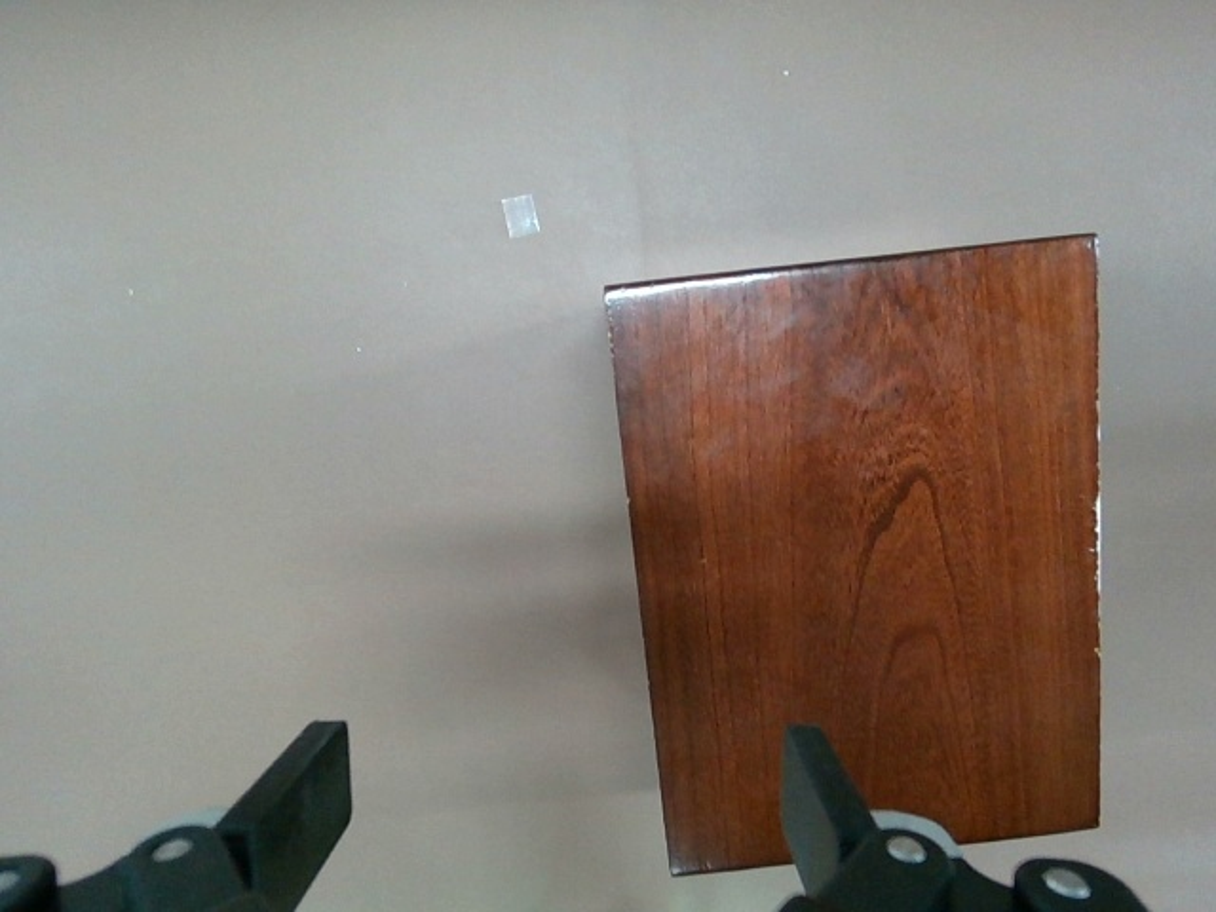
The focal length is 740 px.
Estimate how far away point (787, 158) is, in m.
0.565
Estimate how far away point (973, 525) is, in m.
0.398
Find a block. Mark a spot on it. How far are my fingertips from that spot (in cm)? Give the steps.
Where the fingertips would meet: at (567, 742), depth ≈ 16.4 cm
Block: at (859, 437), depth ≈ 38.9 cm
Forward = object depth − fingertip depth = 38.9 − 16.4 = 22.5 cm
Right of the fingertips ≈ 14.0 cm
Down from the fingertips ≈ -7.6 cm
Total distance = √(forward² + right² + down²) = √(22.5² + 14.0² + (-7.6)²) = 27.6 cm
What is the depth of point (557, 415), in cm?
59.4
